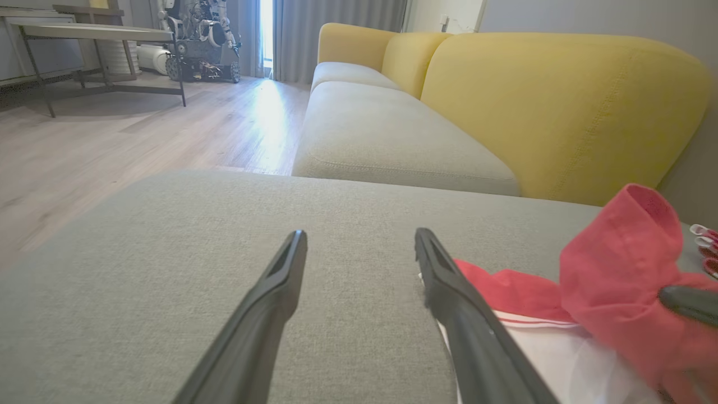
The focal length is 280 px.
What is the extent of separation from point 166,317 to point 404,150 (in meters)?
0.58

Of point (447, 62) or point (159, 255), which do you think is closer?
point (159, 255)

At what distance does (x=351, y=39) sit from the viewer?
2.51m

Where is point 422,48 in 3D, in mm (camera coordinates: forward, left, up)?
(1592, -372, 974)

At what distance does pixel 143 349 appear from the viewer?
0.18 metres

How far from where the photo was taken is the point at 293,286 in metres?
0.08

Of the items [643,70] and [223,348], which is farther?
[643,70]

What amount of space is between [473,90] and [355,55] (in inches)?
75.95

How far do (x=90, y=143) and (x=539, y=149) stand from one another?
1.81 m

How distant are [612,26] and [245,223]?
119.1 centimetres

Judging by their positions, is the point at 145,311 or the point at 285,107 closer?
the point at 145,311

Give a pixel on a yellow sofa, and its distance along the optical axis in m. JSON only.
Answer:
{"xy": [560, 101], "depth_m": 0.631}

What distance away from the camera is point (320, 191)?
1.310 ft

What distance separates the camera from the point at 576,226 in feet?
1.30

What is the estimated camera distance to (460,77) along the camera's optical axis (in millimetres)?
1124

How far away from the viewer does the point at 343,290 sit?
23.8 cm

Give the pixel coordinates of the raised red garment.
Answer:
(617,270)

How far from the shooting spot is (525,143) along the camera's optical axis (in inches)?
28.66

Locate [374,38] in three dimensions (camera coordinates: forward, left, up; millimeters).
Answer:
(2481, -143, 1610)
